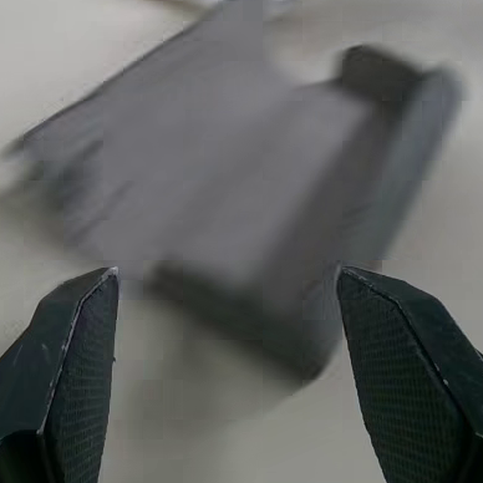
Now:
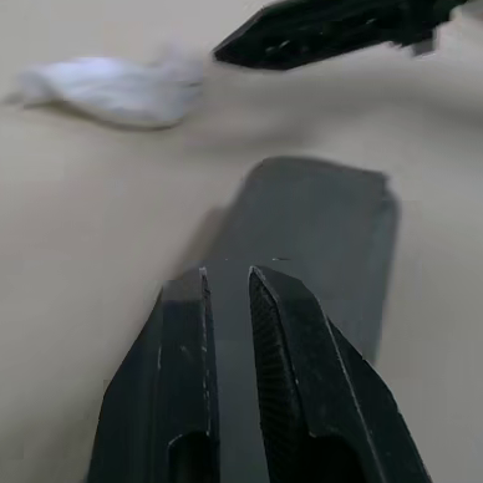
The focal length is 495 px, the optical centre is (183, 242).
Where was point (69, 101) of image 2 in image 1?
out of view
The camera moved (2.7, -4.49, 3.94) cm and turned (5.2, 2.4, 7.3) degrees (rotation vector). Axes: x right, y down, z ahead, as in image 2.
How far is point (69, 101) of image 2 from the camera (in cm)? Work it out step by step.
Same point in image 1: out of view, so can't triangulate
Estimated depth ≈ 26.5 cm
